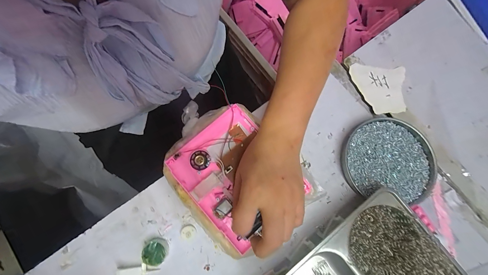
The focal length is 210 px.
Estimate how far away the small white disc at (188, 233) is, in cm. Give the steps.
Edge pixels: (180, 232), (196, 232)
Real size ≈ 2.5 cm
Apparent size = 196 - 180 = 16 px
Distance = focal length · real size / apparent size = 210 · 2.5 / 16 = 32.8 cm
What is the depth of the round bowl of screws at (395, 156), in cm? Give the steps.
Edge pixels: (340, 162), (436, 162)
Real size ≈ 15.1 cm
Apparent size = 436 - 340 = 96 px
Distance = focal length · real size / apparent size = 210 · 15.1 / 96 = 33.0 cm
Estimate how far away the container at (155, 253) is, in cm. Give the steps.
Edge pixels: (155, 237), (155, 267)
Real size ≈ 4.3 cm
Apparent size = 267 - 237 = 30 px
Distance = focal length · real size / apparent size = 210 · 4.3 / 30 = 30.1 cm
